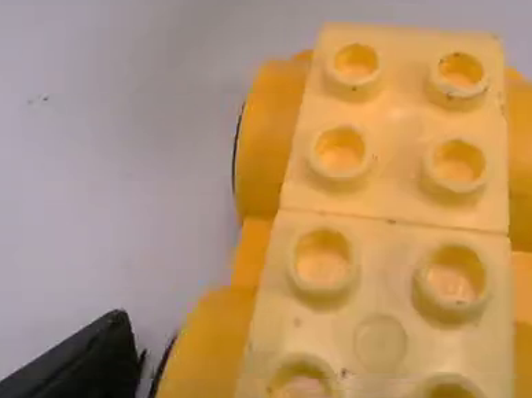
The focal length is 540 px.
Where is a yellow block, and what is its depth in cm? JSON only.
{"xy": [377, 363], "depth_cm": 6.0}
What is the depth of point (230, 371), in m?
0.066
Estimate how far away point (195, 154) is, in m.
0.126
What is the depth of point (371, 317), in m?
0.063
